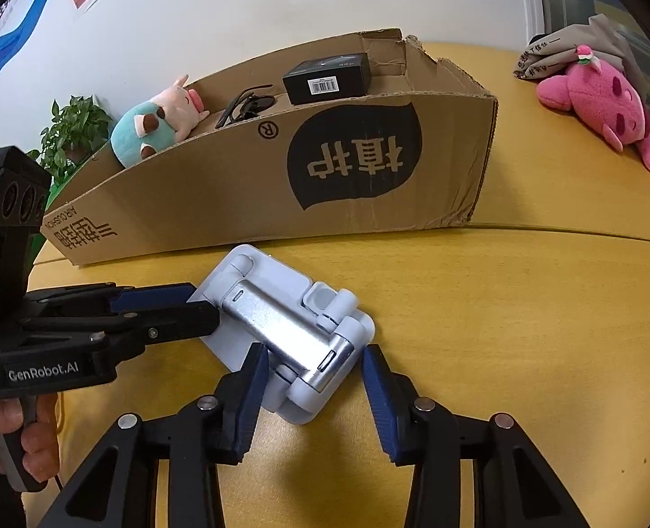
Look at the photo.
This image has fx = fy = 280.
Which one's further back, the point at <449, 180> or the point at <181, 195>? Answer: The point at <181, 195>.
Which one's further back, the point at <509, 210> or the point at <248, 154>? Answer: The point at <509, 210>.
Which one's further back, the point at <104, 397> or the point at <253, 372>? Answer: The point at <104, 397>.
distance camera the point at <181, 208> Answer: Roughly 159 millimetres.
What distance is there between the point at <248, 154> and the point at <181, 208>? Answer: Roughly 67 millimetres.
